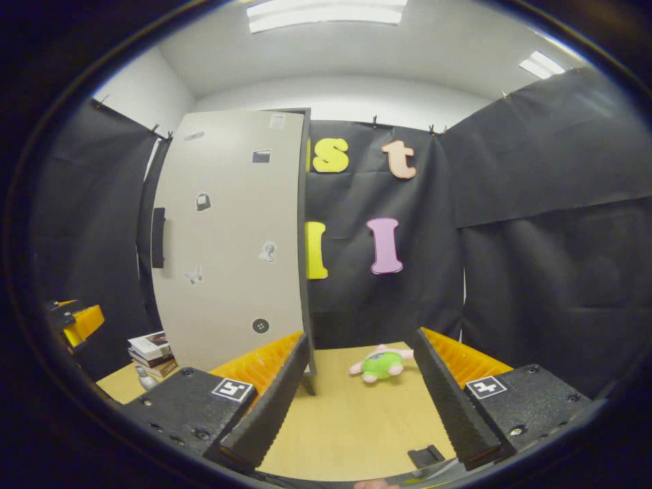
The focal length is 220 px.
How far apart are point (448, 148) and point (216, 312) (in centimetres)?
149.6

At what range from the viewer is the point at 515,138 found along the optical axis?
2.022 feet

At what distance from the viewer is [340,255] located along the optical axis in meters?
1.119

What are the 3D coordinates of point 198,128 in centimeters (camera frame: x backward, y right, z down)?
(-50.0, -41.2, -40.5)

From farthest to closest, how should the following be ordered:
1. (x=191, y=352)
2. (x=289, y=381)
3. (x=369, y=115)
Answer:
1. (x=369, y=115)
2. (x=191, y=352)
3. (x=289, y=381)

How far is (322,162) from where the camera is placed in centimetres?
117.1

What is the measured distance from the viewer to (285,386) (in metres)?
0.095

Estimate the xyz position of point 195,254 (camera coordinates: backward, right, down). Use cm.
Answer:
(-50.5, -34.6, 2.7)

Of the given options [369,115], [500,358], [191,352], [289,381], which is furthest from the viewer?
[369,115]

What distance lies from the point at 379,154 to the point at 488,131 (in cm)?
65.9

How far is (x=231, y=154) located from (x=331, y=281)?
82.9cm

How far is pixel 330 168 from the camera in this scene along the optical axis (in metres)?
1.165

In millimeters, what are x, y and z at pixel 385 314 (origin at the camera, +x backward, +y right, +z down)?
(-1082, 310, 424)

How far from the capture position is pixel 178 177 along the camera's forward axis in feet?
1.619

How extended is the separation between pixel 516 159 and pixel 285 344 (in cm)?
115.9

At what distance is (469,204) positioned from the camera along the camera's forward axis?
1.000 metres

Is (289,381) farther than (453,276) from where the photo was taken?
No

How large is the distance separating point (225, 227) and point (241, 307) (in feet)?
0.750

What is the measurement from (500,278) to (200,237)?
125.1 cm

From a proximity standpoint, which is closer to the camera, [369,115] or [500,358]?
[500,358]

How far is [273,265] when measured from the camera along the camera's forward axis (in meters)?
0.516

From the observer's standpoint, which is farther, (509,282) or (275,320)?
(509,282)

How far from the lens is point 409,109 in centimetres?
117.8
